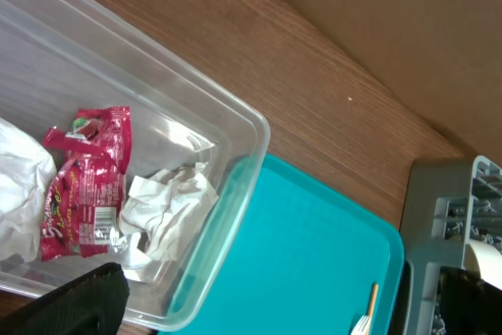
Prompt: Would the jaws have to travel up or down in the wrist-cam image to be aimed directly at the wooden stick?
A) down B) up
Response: A

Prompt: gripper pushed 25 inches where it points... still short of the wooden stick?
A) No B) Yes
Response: A

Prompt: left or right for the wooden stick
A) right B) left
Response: A

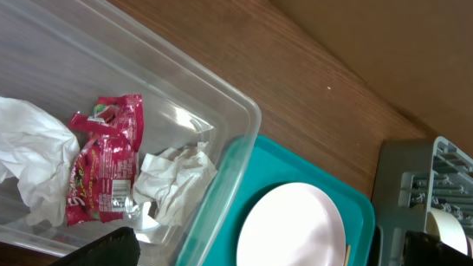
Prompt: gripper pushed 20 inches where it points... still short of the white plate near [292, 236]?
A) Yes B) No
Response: B

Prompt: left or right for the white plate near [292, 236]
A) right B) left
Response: A

